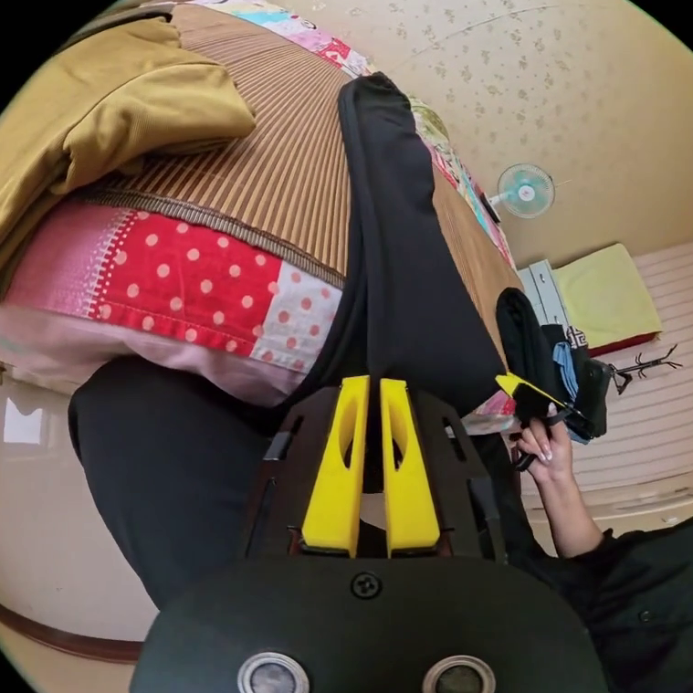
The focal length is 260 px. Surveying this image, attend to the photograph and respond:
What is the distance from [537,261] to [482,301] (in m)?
2.27

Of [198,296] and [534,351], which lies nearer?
[198,296]

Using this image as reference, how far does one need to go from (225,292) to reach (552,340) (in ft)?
3.15

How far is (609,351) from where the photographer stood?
1.59m

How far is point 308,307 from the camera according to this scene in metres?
0.24

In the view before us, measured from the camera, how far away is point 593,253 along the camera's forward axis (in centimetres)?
172.6

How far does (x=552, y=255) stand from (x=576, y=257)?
0.962 feet

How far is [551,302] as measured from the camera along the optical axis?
1.90 meters

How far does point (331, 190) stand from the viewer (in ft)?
0.98

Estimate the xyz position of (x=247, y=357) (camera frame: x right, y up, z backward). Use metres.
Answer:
(-0.085, -0.008, -0.215)

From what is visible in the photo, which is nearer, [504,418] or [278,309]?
[278,309]

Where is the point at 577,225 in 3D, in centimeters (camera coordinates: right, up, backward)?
(198.6, 120.1, -158.5)

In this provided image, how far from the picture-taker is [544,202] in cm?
122.9

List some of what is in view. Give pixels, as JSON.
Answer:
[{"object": "black pants", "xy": [411, 258]}]

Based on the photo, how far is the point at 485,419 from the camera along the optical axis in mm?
523

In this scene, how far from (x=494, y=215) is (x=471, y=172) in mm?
377

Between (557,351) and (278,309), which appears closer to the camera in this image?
(278,309)

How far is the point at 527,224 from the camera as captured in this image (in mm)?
1762
